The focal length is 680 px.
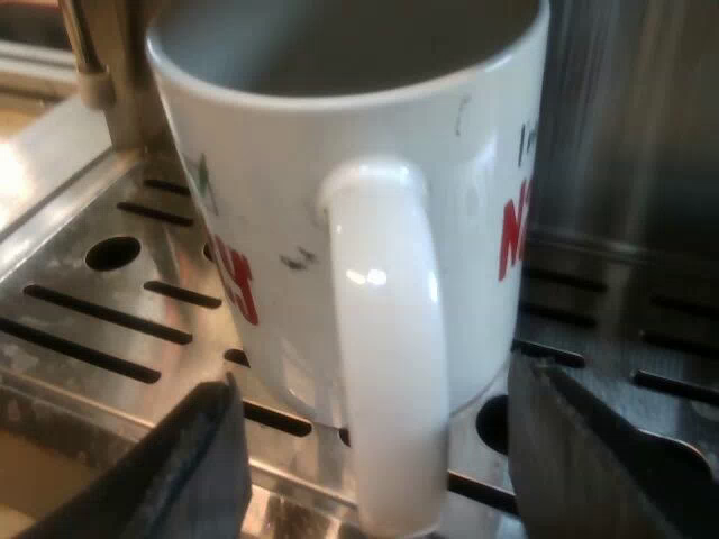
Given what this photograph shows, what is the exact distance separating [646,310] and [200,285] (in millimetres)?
139

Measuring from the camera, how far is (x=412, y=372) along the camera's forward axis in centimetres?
10.2

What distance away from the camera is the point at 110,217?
25.8cm

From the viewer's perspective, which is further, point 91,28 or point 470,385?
point 91,28

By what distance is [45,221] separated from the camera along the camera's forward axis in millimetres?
261

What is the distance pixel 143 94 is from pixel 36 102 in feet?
0.554

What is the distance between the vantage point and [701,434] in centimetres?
16.8

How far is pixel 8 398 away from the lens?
0.196 m

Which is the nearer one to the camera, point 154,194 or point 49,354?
point 49,354

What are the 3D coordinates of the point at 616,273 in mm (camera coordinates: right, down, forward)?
(78, -3, 217)

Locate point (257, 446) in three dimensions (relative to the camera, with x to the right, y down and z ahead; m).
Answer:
(-0.029, 0.043, 0.179)

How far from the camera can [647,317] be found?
20.1cm

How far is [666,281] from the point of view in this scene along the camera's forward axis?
0.697ft

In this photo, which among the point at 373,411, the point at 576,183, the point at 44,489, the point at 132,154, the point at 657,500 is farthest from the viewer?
the point at 132,154

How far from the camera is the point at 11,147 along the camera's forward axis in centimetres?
31.3

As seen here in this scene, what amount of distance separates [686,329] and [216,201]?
136mm

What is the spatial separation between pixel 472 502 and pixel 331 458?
0.120 ft

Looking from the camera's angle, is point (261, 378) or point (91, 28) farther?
point (91, 28)

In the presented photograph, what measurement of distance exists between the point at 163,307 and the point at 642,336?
0.145 m

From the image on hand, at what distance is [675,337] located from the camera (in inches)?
7.64

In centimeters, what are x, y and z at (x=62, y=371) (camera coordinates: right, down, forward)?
(-9.0, 2.6, 20.2)

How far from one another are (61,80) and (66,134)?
0.305 feet

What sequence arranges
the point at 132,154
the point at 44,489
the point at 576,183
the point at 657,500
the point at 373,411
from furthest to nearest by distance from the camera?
1. the point at 132,154
2. the point at 576,183
3. the point at 44,489
4. the point at 373,411
5. the point at 657,500
